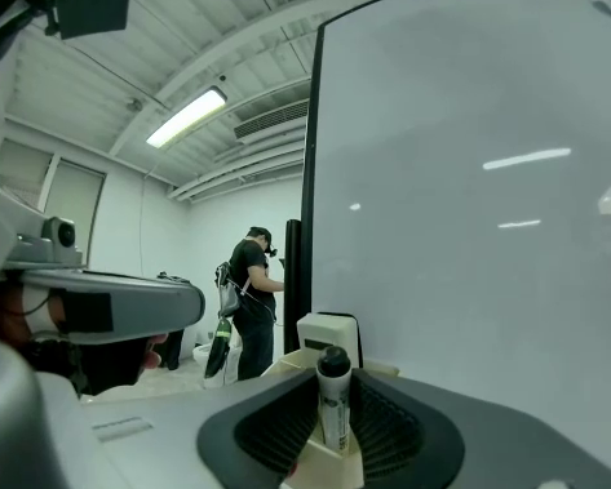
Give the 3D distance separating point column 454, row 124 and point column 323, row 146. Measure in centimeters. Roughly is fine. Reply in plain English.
The real-world distance between point column 454, row 124 and point column 323, row 146 is approximately 18 cm.
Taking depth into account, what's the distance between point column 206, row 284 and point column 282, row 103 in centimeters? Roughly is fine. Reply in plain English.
Point column 206, row 284 and point column 282, row 103 sit about 311 cm from each other.
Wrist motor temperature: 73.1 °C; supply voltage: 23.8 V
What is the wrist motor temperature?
73.1 °C
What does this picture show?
A gripper's dark ribbed fingers hold a marker next to a large whiteboard, while a person in dark clothes stands in the background of a white room.
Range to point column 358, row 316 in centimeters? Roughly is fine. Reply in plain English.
The camera is separated from point column 358, row 316 by 21 cm.
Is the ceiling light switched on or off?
Switched on
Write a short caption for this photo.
Gripper holding a marker beside a whiteboard
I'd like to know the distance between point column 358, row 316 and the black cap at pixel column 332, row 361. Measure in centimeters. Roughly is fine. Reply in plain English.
The straight-line distance between point column 358, row 316 and the black cap at pixel column 332, row 361 is 13 cm.
